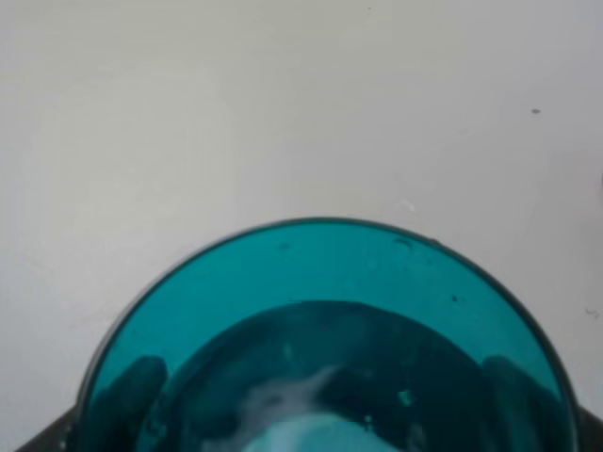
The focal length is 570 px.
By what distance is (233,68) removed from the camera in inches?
13.01

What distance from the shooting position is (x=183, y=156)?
27.9cm

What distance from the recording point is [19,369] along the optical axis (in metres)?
0.20

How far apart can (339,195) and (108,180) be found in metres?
0.11

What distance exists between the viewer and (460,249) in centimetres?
22.6

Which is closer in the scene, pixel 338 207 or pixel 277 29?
pixel 338 207

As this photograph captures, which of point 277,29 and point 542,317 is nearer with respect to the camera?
point 542,317

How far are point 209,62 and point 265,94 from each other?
0.05 m

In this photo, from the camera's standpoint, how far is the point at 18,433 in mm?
185

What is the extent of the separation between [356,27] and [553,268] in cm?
20.2

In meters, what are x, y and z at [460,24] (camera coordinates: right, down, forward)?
(0.093, -0.121, 0.345)

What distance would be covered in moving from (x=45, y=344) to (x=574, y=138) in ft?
0.79

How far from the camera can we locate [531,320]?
0.20m

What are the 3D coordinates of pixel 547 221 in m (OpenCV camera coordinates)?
(0.098, -0.002, 0.232)

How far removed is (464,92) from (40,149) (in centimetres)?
21.7

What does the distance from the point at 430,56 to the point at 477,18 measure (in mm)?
52

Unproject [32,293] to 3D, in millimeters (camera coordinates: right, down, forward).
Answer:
(-106, 26, 227)

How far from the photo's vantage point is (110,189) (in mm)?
266

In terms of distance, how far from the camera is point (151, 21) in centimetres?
37.4

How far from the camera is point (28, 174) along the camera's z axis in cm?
27.8
